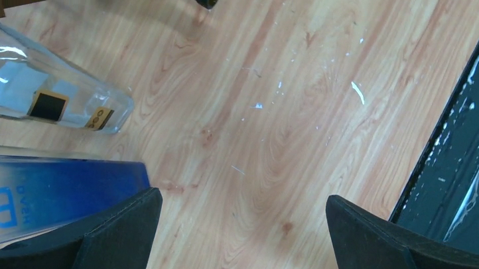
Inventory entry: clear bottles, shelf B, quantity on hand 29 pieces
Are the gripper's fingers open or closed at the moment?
They are open.
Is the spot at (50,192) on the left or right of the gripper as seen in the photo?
left
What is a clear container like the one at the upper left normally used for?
It is normally used for holding liquids.
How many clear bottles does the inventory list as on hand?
29 pieces
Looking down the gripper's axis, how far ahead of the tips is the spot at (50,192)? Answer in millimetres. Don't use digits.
fifty-six millimetres
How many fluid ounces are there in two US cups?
Two US cups equal 16 US fluid ounces.
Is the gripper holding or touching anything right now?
No, there is nothing between its two dark fingers.
